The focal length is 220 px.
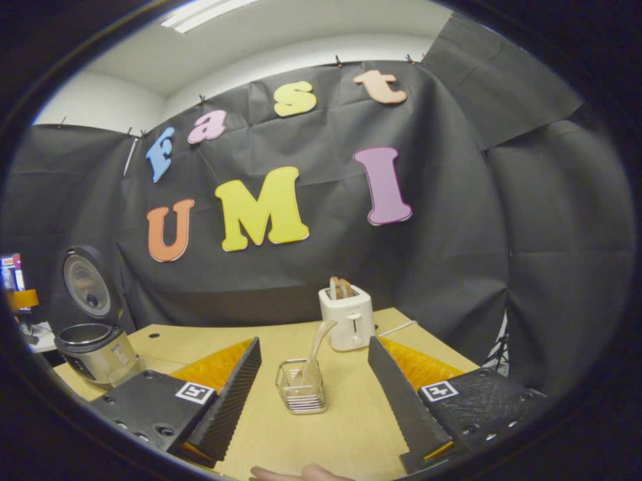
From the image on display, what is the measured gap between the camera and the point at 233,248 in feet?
2.64

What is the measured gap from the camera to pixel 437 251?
709mm

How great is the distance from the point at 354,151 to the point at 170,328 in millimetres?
1176

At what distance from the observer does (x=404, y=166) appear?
28.20 inches

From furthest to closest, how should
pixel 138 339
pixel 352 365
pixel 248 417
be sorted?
1. pixel 138 339
2. pixel 352 365
3. pixel 248 417

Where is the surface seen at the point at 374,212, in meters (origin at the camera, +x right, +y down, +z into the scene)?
(0.182, -0.112, 0.725)

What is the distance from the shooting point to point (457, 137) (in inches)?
26.41

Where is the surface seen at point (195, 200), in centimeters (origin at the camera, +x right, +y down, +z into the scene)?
(-55.8, -22.2, 86.2)

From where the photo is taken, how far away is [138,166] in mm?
958

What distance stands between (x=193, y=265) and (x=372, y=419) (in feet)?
2.92

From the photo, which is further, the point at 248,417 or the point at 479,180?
the point at 479,180

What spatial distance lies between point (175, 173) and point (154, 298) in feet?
2.42

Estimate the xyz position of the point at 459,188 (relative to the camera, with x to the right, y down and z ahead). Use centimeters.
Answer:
(51.1, -23.3, 68.0)

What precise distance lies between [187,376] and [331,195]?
2.413 feet

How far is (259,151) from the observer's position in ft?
2.73

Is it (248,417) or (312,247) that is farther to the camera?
(312,247)

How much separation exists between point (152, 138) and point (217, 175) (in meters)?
0.82

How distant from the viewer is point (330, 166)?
2.509 ft

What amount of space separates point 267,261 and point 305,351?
1.282ft

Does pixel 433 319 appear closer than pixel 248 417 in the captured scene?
No

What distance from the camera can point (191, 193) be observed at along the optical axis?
87.2 centimetres

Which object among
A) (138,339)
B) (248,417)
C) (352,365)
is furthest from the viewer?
(138,339)

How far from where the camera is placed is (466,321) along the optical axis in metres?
0.62
